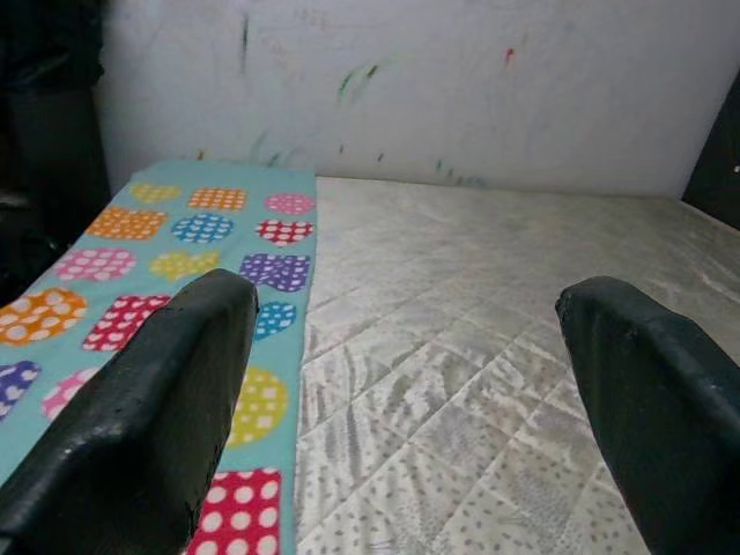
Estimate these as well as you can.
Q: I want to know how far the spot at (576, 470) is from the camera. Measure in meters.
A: 0.573 m
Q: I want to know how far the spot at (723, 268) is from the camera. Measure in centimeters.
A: 116.1 cm
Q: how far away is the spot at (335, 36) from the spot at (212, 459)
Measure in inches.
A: 54.5 in
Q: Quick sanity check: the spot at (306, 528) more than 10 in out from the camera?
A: yes
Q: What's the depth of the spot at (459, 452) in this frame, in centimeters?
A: 58.0 cm
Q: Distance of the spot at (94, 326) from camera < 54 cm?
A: no
